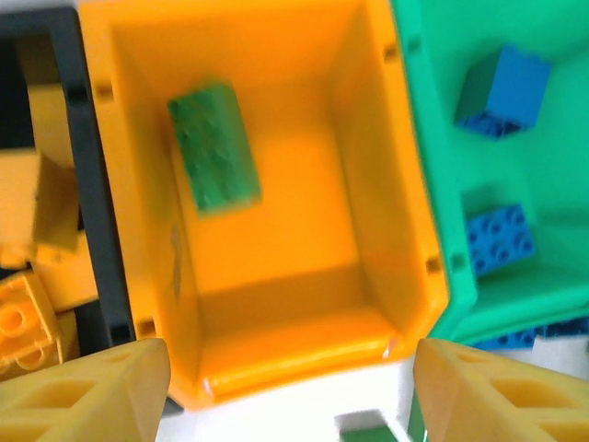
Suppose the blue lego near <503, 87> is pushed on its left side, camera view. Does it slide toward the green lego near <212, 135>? No
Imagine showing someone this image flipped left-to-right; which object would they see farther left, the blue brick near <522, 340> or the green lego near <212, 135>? The blue brick
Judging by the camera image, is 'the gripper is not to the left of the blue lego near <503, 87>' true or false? False
